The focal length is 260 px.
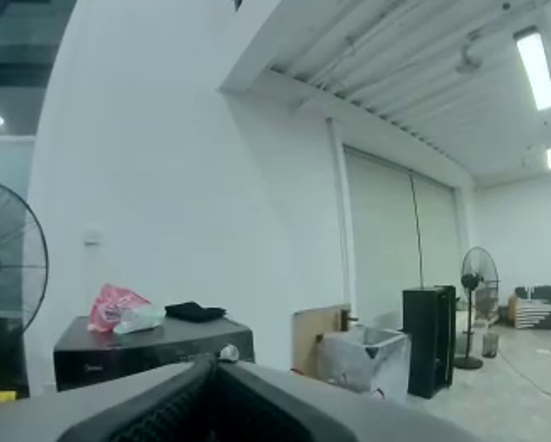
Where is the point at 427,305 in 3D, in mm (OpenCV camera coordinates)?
(1521, 806, 2402)

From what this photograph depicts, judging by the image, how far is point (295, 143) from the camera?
7.265ft

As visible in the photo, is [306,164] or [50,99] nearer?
[50,99]

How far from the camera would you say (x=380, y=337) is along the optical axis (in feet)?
6.643

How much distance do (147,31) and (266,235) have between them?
1.848m

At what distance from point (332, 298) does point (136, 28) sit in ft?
8.897

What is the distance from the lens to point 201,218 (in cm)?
161.6

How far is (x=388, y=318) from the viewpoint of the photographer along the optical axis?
297.7 cm

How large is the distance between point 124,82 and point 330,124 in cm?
189.9

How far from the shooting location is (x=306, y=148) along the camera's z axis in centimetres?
229.1

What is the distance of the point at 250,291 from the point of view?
174.2cm

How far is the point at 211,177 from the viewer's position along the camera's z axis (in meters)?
1.707

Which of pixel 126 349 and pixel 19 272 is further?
pixel 19 272

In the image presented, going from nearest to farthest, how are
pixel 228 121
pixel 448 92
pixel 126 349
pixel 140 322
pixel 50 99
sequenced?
pixel 126 349, pixel 140 322, pixel 50 99, pixel 228 121, pixel 448 92

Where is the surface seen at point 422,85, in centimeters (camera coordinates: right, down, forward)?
(150.2, -131.8, 234.0)

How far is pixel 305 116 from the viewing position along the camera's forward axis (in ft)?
7.752

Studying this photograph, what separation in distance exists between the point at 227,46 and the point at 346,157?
176.3 centimetres

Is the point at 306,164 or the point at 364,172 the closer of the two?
the point at 306,164

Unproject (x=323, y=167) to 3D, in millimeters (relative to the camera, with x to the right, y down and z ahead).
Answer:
(448, -486, 2380)

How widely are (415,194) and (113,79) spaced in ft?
13.352

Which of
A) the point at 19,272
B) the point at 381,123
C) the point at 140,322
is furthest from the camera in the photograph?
the point at 381,123

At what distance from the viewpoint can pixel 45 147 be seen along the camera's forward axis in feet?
3.652

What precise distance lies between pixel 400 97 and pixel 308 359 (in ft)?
8.734
